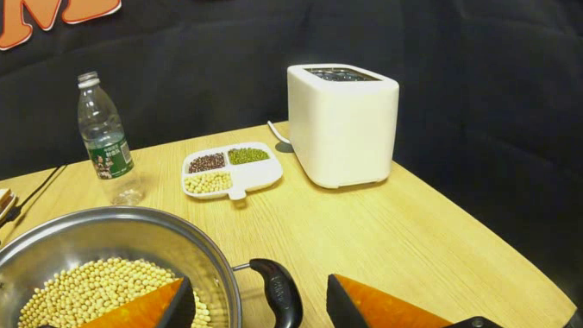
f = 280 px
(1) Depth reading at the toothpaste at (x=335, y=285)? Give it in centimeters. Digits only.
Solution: not visible
